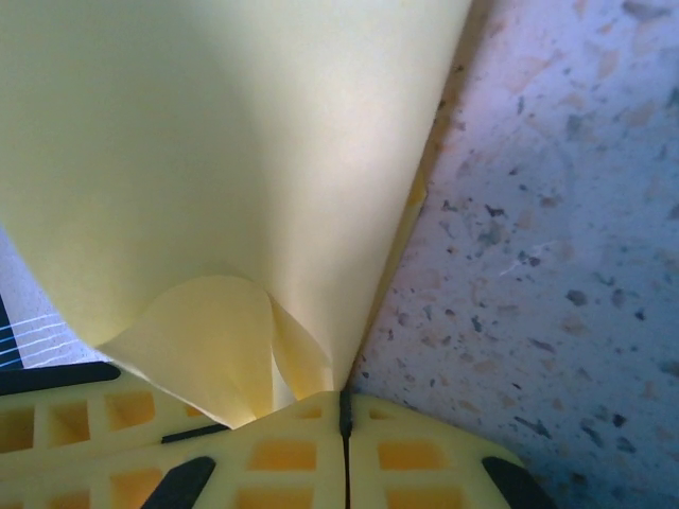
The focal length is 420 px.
range to pixel (325, 97) (cm) ... 6.4
pixel (484, 312) depth (cm) ... 6.5
depth of pixel (9, 385) (cm) ... 9.2
pixel (186, 462) depth value (cm) ... 6.2
range pixel (245, 484) to pixel (484, 312) (cm) ... 4.3
